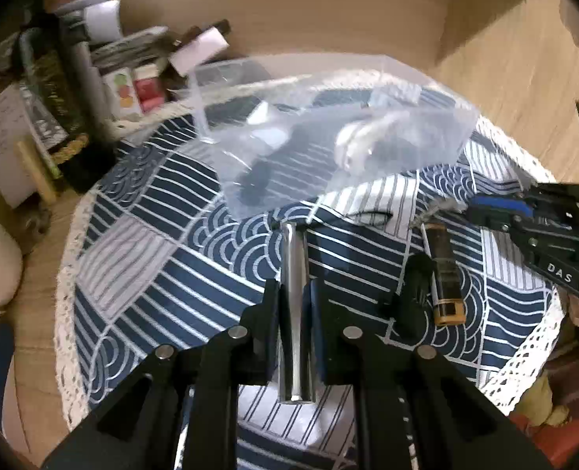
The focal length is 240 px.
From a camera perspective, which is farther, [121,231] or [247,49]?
[247,49]

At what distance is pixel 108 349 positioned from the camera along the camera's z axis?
105 mm

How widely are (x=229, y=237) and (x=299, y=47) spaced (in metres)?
0.339

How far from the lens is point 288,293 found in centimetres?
11.3

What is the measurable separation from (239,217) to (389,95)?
27.1 cm

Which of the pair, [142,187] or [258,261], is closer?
[258,261]

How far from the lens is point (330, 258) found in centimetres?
15.3

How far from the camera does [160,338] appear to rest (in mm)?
116

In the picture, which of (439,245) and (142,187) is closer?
(439,245)

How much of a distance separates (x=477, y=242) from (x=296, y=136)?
0.171 meters

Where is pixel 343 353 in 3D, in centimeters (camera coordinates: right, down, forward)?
(1.7, 3.8, 6.9)

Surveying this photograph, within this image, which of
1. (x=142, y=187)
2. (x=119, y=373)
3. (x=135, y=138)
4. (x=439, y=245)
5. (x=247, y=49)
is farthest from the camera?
(x=247, y=49)

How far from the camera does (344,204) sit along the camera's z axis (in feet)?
0.582

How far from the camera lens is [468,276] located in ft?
0.462

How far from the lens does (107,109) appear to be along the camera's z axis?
192mm

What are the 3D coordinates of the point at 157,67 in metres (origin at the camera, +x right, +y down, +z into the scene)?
(-0.153, -0.188, 0.195)

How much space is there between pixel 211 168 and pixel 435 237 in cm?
18.9

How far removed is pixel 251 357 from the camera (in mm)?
69

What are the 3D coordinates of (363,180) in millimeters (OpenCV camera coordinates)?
(61, -45, 187)

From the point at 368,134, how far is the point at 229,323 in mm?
146

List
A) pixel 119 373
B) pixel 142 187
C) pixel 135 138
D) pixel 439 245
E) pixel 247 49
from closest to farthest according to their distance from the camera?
pixel 119 373, pixel 439 245, pixel 142 187, pixel 135 138, pixel 247 49

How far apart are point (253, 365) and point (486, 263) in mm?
189

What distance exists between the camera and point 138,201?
0.584 feet
